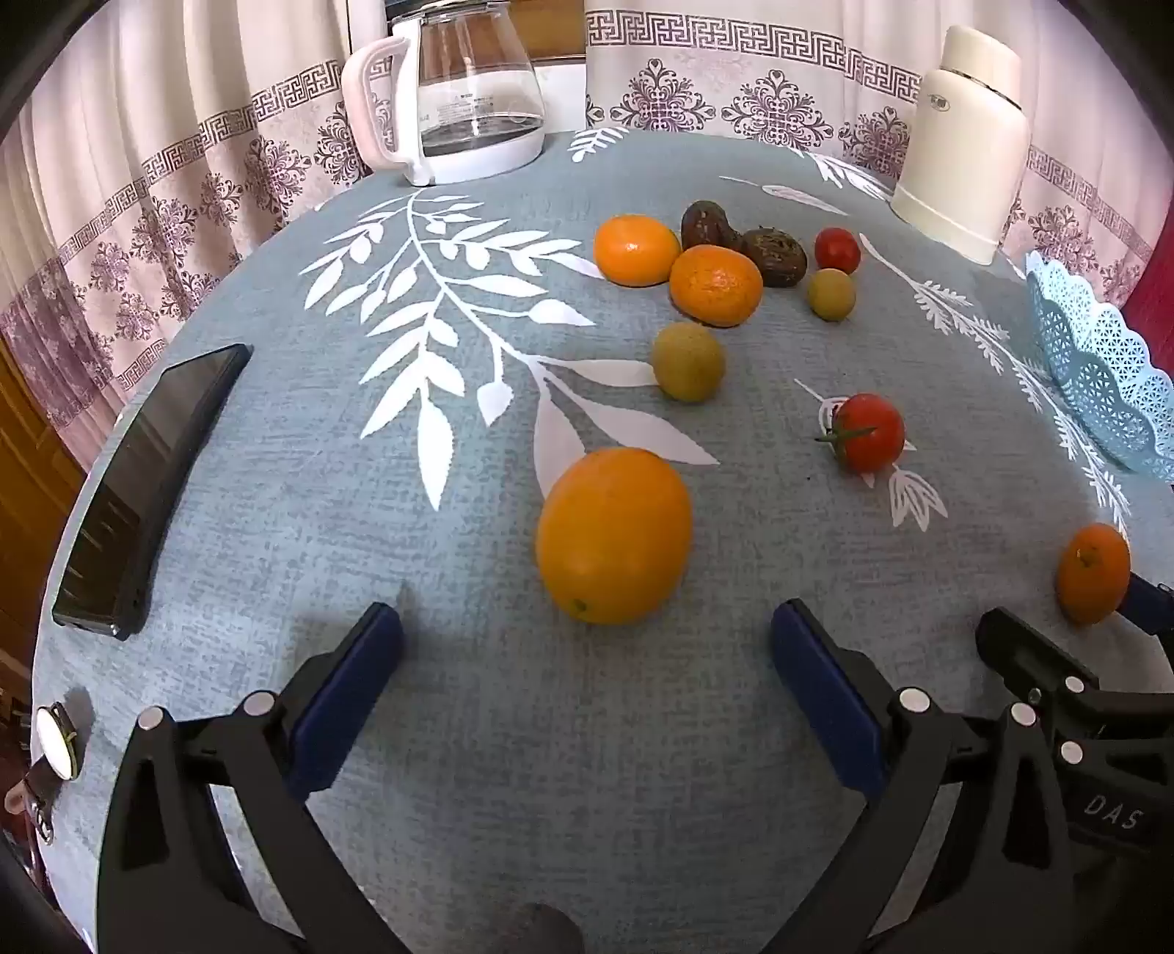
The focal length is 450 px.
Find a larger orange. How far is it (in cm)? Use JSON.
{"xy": [617, 518], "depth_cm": 9.4}
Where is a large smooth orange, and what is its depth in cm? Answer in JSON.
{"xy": [637, 249], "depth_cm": 18.3}
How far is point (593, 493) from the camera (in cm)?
9.7
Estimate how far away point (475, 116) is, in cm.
30.5
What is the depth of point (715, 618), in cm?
10.9
